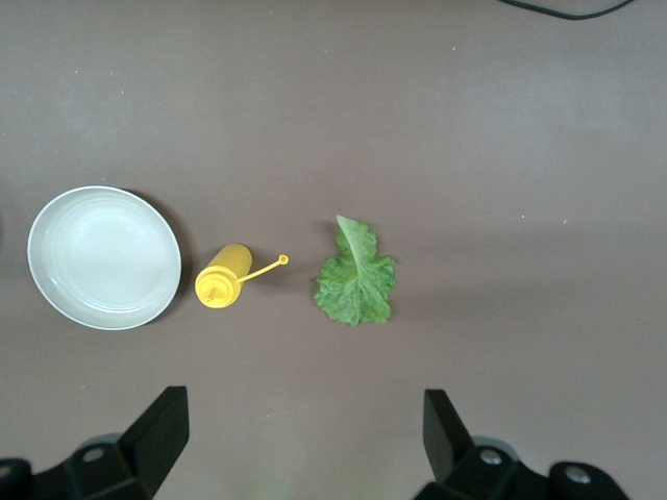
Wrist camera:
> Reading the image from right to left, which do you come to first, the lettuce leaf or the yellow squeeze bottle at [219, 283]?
the lettuce leaf
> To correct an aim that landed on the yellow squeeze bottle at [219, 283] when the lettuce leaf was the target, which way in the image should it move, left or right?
right
